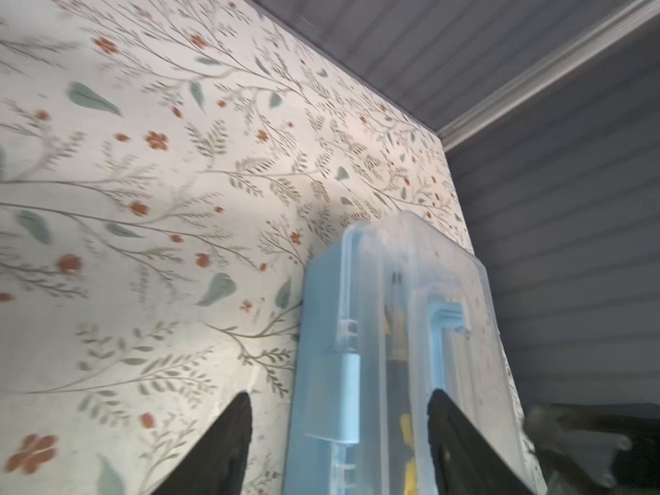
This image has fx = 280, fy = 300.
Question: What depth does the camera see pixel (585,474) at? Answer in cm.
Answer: About 13.6 centimetres.

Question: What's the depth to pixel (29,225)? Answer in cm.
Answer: About 17.1 centimetres.

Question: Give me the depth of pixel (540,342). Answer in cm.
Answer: About 56.0 centimetres.

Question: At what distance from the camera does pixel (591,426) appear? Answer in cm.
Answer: About 13.4 centimetres.

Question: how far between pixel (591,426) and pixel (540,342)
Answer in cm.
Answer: About 53.4 centimetres.

